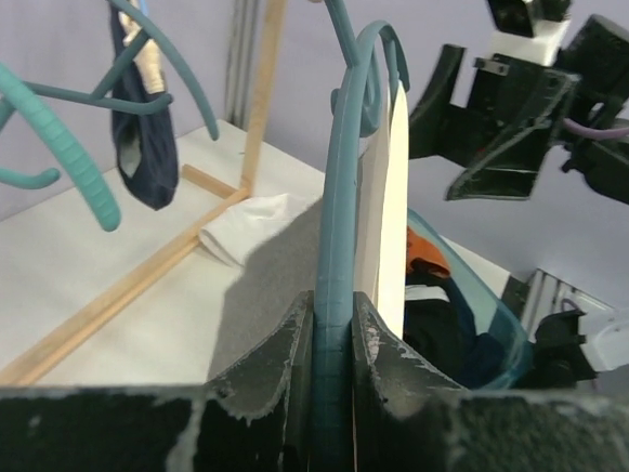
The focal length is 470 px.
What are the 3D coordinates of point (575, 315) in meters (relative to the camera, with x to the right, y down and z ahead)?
(0.339, 0.103, 0.587)

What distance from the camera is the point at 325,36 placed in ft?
2.932

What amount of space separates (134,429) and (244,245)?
2.365 feet

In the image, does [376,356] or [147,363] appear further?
[147,363]

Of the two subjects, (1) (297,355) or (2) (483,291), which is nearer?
(1) (297,355)

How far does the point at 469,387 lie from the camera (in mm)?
597

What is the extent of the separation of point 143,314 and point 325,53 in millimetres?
589

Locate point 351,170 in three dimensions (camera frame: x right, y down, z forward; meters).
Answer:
(0.011, -0.020, 0.143)

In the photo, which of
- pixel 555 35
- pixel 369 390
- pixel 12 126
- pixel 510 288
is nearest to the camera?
pixel 369 390

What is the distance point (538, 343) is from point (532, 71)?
37.7 centimetres

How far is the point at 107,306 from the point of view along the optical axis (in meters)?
0.624

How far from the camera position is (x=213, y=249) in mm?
732

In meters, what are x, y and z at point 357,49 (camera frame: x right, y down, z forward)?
(0.017, -0.071, 0.178)

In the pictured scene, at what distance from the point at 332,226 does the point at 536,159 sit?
29.7 cm

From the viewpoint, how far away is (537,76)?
35.5 centimetres

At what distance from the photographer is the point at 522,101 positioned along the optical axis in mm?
371

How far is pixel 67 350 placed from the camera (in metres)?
0.578

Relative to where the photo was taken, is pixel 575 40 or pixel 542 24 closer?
pixel 542 24

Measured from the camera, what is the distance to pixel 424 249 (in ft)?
2.127

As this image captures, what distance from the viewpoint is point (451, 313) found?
639mm

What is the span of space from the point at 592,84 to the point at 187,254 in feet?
1.907

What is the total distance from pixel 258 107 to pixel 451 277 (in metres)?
0.394

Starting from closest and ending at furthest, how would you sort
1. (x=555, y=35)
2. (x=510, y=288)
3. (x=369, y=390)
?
(x=369, y=390), (x=555, y=35), (x=510, y=288)
